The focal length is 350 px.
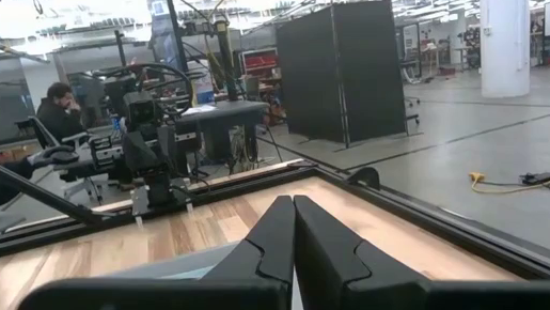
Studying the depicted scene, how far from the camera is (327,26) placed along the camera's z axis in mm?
4137

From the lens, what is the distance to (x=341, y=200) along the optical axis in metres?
0.687

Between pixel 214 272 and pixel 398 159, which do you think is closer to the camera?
pixel 214 272

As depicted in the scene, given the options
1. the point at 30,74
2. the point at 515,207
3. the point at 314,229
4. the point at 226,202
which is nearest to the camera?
the point at 314,229

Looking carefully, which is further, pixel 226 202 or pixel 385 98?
pixel 385 98

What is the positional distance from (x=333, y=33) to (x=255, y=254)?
4323 mm

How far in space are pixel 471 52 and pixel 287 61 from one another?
288.1cm

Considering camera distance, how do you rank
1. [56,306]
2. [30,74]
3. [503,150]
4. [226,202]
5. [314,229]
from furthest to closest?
[30,74] → [503,150] → [226,202] → [314,229] → [56,306]

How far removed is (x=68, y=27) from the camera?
14.250 ft

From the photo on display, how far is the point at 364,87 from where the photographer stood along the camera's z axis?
428.8cm

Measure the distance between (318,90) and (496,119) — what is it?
2.211m

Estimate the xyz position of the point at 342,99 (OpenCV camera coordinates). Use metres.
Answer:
(0.809, -0.668, 4.236)

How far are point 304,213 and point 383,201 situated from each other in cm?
57.0

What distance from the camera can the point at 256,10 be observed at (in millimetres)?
4940

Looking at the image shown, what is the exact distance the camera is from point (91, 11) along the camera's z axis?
436.1cm

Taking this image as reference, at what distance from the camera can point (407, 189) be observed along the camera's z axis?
9.790 ft

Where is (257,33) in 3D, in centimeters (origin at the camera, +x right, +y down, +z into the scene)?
(-25.5, -178.6, 506.8)

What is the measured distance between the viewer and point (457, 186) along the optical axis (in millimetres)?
2886

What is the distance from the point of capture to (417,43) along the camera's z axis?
5.290m

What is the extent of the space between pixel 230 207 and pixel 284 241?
66.5 cm

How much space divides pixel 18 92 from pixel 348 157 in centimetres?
419.1

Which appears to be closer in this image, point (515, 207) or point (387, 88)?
point (515, 207)

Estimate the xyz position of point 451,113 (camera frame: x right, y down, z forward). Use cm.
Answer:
(246.2, -57.9, 495.2)
